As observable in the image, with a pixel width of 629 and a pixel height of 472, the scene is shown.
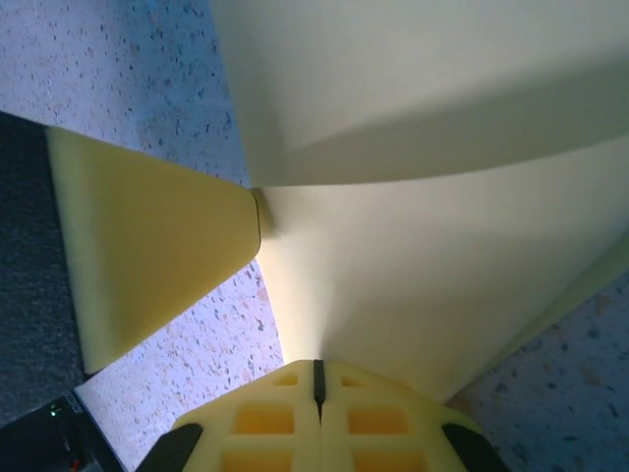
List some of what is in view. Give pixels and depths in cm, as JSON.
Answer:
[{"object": "paper", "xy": [423, 246], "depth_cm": 7.1}]

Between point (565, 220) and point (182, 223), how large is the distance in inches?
2.32

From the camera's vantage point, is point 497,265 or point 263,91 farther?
point 263,91

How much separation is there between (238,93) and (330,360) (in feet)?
0.233

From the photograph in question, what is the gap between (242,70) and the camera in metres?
0.095

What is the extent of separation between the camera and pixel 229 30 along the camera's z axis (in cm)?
9.5

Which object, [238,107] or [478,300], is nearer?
[478,300]

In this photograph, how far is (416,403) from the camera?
0.069 metres

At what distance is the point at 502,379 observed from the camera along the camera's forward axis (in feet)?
0.220

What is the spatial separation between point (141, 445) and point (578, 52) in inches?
10.97

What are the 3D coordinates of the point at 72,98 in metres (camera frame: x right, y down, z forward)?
(-0.117, -0.068, 0.182)

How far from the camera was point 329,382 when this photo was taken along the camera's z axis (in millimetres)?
78

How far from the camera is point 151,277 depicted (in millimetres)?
60

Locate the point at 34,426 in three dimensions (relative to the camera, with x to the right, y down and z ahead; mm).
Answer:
(-237, 157, 321)

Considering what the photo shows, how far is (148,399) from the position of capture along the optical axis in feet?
0.667

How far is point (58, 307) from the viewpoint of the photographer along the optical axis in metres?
0.053

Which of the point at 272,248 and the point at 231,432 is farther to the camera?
the point at 272,248

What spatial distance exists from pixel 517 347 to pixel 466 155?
0.109 feet
